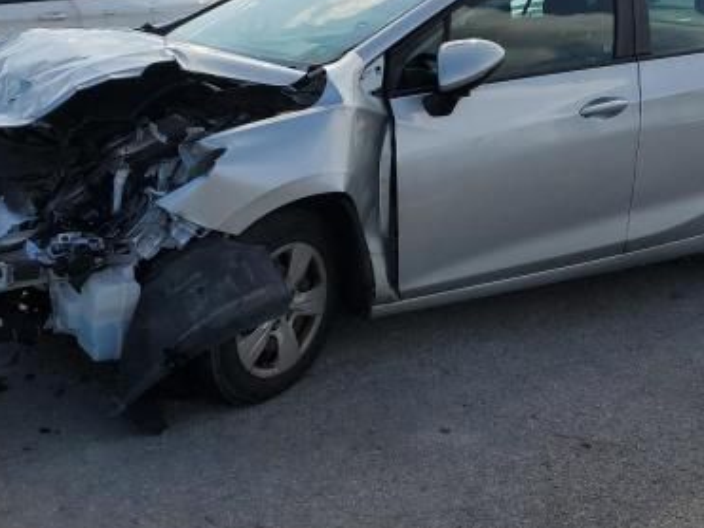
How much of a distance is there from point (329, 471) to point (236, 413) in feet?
1.64

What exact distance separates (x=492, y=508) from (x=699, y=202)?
2.14 meters

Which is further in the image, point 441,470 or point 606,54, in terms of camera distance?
point 606,54

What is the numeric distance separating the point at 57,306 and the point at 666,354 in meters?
2.53

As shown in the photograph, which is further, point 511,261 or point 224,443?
point 511,261

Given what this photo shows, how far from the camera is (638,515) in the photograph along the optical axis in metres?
3.21

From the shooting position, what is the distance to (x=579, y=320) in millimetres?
4698

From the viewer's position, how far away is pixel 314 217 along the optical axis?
3.74 meters

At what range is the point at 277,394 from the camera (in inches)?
151

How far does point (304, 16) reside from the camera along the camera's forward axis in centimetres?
435

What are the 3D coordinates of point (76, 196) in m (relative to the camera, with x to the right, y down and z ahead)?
(-0.97, -0.24, 3.58)

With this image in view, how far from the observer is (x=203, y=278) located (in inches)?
132

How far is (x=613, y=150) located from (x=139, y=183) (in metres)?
2.00

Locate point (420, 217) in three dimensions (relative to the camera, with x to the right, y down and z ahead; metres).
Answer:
(0.26, -0.18, 3.84)

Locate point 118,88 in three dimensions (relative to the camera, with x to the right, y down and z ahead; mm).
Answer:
(-834, -627, 3597)

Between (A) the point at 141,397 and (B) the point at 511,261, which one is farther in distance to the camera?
(B) the point at 511,261

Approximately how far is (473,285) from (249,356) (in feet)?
3.26

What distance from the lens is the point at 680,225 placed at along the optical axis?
4.64m

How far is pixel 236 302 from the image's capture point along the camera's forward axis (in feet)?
11.0

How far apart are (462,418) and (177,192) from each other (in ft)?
4.38

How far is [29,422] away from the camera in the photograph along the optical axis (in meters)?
3.64
